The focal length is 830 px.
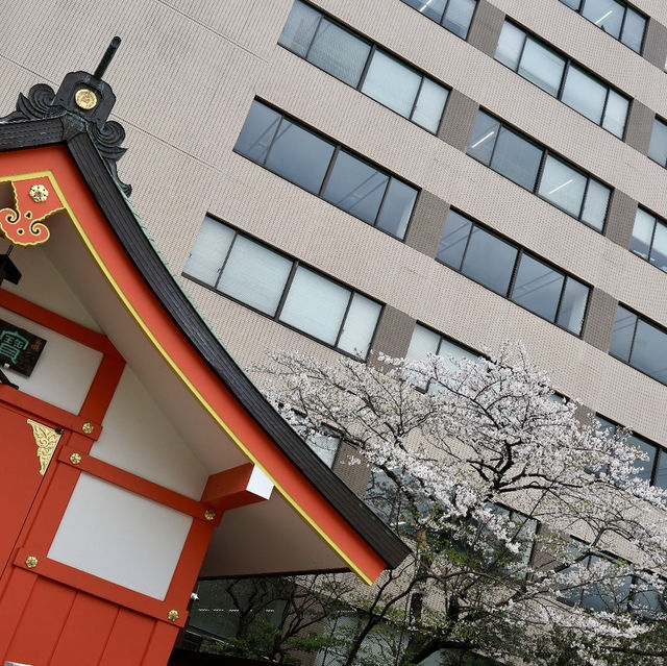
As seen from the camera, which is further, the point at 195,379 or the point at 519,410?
the point at 519,410

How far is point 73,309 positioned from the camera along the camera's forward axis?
638 cm

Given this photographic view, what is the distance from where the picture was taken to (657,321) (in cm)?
2347

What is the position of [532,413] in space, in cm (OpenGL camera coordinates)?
(349, -141, -1466)

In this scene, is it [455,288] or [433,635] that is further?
[455,288]

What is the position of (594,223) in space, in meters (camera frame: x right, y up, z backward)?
(7.29, 3.05, -23.25)

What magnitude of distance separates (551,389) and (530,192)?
7457 millimetres

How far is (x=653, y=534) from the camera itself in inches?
635

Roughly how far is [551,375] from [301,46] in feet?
33.1

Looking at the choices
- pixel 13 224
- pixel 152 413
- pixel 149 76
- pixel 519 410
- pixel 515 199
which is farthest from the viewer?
pixel 515 199

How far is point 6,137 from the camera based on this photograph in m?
5.32

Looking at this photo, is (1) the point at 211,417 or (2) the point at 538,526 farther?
(2) the point at 538,526

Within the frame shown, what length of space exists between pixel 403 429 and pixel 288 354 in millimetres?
3018

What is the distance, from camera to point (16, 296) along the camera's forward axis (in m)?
6.17

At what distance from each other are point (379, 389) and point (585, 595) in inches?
315

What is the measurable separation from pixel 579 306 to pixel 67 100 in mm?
18742

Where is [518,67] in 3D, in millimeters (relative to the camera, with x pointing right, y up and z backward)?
(5097, 7322, -22953)

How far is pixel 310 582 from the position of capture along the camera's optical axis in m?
16.4

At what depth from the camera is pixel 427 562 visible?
12984mm

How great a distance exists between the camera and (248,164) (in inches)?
725

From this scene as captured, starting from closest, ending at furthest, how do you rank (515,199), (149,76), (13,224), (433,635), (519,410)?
(13,224) → (433,635) → (519,410) → (149,76) → (515,199)

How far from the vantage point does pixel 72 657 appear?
18.9 ft

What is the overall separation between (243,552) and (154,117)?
40.7 feet
